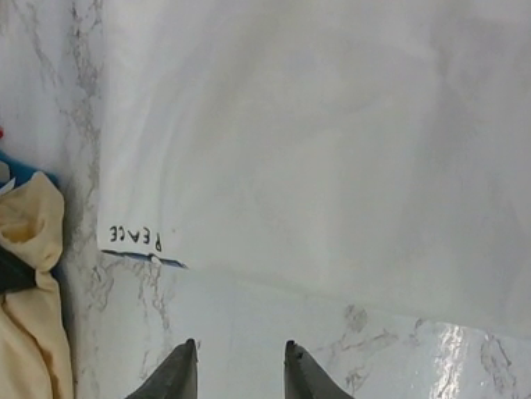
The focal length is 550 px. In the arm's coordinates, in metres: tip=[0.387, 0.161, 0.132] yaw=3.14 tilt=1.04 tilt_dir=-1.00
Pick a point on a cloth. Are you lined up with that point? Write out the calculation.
Cloth: at (359, 124)
Spot straight below the gripper: (428, 317)
Offset right in the image ≈ -0.005 m
Offset up in the image ≈ 0.075 m
Image right, in the arm's axes = (cos(yaw), sin(yaw)) = (cos(3.14), sin(3.14)) = (-1.000, 0.002)
Image up, in the arm's axes = (-sin(yaw), cos(yaw)) = (-0.002, -1.000)
Move = offset right × image right + offset up × image up = -0.005 × (-1.000, 0.002) + 0.075 × (-0.002, -1.000) = (0.005, -0.075) m
Goal = tip + move = (0.387, 0.161) + (0.005, -0.075) = (0.392, 0.086) m
Length of the move = √(0.005² + (-0.075)²) = 0.075 m
Lined up (within 0.02 m)? 0.075 ≥ 0.02, so no
